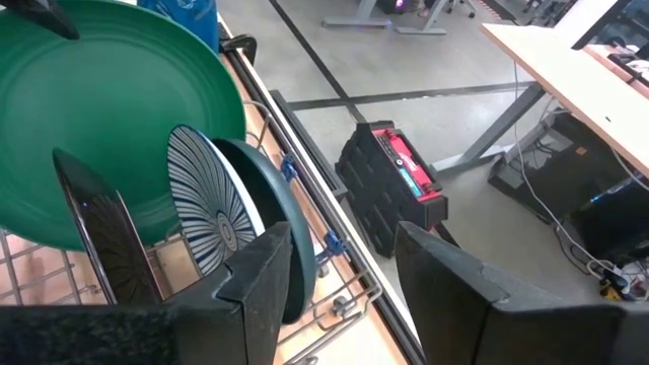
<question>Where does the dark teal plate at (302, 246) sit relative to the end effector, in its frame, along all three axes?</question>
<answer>Left 2.5 centimetres, down 7.1 centimetres, forward 10.7 centimetres</answer>
